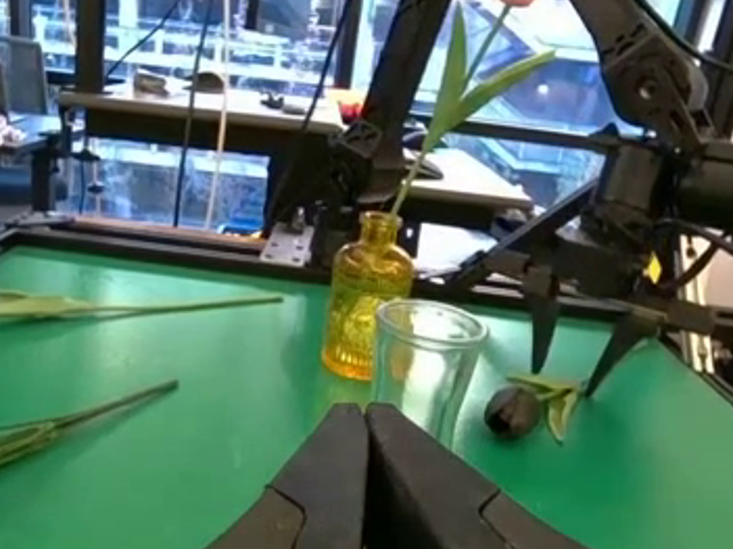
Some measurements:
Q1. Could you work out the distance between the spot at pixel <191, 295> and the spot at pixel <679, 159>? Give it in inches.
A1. Somewhere around 18.0 in.

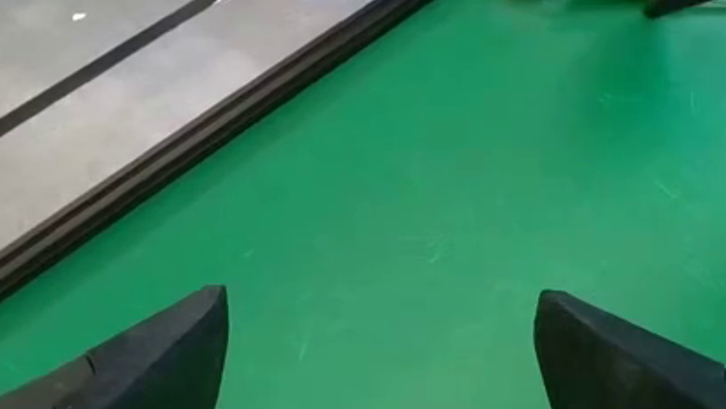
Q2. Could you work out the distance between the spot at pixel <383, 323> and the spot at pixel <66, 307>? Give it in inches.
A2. Somewhere around 7.9 in.

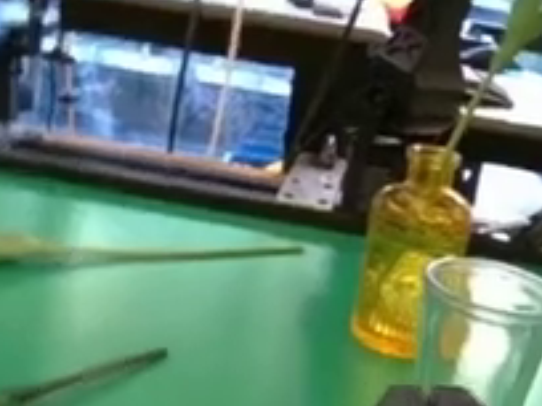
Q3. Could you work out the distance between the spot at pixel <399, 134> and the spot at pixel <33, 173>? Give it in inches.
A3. Somewhere around 13.5 in.

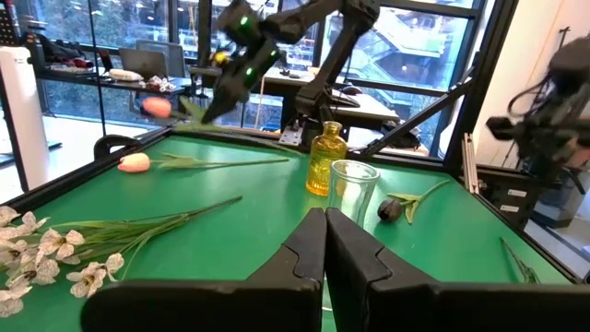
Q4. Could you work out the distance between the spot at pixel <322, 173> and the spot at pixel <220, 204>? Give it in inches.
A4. Somewhere around 7.3 in.

